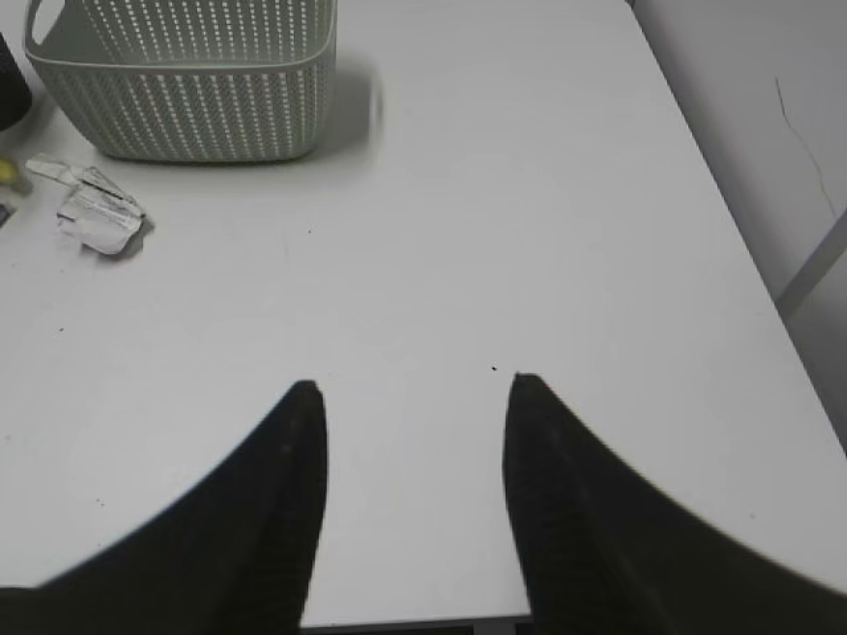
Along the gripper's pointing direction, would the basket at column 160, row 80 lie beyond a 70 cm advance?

no

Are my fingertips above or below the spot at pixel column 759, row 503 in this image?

above

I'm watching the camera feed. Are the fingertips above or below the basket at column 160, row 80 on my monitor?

below

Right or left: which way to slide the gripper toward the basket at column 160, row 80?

left

